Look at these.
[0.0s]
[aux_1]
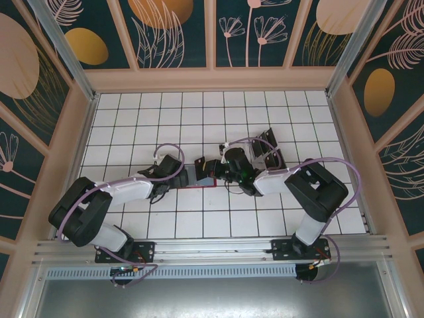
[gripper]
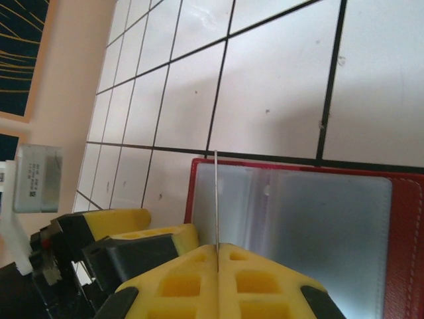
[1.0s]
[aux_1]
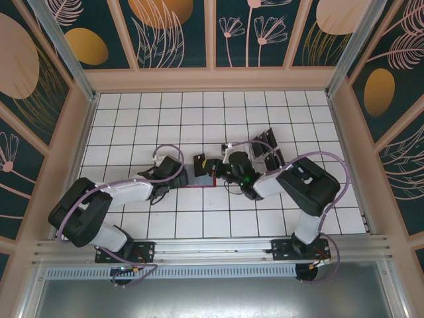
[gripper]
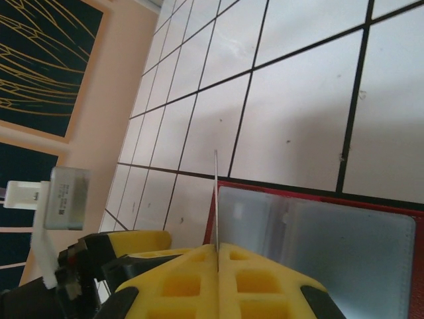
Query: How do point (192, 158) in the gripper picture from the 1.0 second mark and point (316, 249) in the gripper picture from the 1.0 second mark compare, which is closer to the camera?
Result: Point (316, 249) in the gripper picture from the 1.0 second mark
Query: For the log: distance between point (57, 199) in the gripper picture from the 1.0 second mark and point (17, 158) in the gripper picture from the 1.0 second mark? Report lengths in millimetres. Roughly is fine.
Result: 470 mm
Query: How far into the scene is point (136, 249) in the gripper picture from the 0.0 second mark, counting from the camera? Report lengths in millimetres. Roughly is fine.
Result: 143 mm
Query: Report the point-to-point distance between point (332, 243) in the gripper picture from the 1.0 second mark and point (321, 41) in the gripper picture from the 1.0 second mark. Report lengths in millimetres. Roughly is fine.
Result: 130 mm
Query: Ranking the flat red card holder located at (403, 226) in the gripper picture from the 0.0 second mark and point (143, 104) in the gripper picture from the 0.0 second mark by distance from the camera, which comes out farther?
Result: Point (143, 104) in the gripper picture from the 0.0 second mark
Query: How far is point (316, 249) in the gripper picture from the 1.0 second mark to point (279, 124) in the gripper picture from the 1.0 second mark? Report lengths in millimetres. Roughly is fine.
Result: 89 mm
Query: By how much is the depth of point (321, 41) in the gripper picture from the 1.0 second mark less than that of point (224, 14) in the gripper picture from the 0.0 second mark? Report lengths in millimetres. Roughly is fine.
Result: 57 mm
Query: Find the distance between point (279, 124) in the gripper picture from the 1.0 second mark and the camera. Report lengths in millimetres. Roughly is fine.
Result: 188 mm
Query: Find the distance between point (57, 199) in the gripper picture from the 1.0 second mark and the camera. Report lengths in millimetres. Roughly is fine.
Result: 169 mm
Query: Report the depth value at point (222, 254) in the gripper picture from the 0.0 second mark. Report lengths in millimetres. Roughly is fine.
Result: 81 mm
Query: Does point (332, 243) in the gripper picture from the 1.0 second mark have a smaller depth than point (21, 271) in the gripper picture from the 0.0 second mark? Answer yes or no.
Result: Yes
